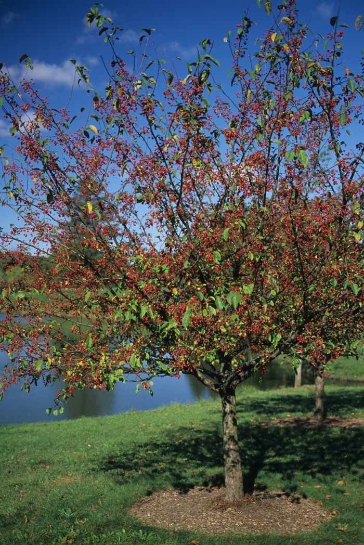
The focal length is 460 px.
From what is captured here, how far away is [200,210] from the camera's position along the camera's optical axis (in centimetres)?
788

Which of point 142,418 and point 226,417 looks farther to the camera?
point 142,418

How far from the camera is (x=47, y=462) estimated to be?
12.1 meters

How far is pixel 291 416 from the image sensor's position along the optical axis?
16.1m

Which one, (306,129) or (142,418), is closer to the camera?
(306,129)

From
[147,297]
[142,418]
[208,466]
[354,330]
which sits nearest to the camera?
[147,297]

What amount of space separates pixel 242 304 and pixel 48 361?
2.91 m

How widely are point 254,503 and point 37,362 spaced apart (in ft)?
16.1

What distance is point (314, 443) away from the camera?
39.9 feet

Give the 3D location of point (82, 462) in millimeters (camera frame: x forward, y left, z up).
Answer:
(11859, 2578, -4908)

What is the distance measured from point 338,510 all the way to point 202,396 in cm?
1925

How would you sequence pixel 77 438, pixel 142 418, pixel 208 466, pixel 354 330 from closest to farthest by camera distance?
pixel 354 330 → pixel 208 466 → pixel 77 438 → pixel 142 418

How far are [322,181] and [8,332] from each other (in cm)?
557

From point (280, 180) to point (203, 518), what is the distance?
5973 mm

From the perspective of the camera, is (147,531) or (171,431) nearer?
(147,531)

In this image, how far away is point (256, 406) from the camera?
61.2 ft

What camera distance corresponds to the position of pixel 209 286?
7645mm

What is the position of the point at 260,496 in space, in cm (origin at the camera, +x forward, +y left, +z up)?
(880, -151, -431)

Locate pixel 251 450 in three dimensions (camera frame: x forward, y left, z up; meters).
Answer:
(11.88, -1.81, -4.62)

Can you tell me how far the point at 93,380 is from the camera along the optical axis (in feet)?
23.0

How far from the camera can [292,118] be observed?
6.94 metres

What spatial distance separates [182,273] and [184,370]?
157 cm

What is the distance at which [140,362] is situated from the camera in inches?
252
